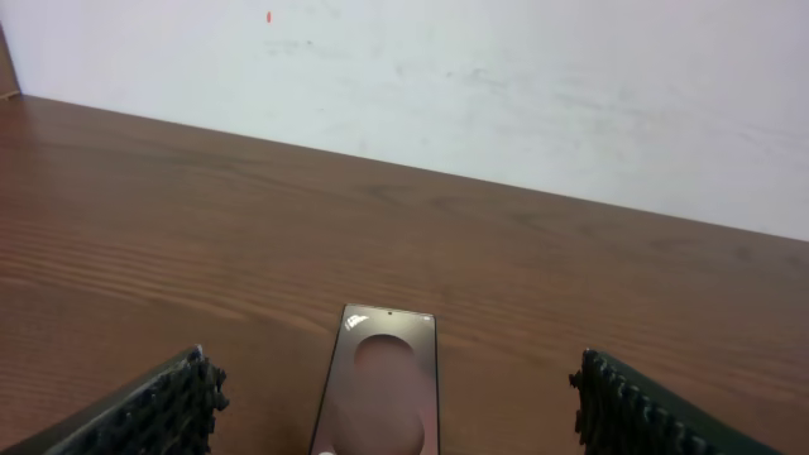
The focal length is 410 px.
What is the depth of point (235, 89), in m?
0.557
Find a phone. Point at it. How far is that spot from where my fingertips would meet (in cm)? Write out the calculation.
Where the fingertips would meet: at (403, 373), depth ≈ 9.5 cm
Phone: at (377, 415), depth ≈ 26.7 cm
Forward = object depth − fingertip depth = 26.7 − 9.5 = 17.2 cm
Right of the fingertips ≈ -1.9 cm
Down from the fingertips ≈ 8.8 cm
Distance = √(forward² + right² + down²) = √(17.2² + (-1.9)² + 8.8²) = 19.4 cm
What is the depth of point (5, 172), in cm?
40.9
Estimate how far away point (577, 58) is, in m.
0.532
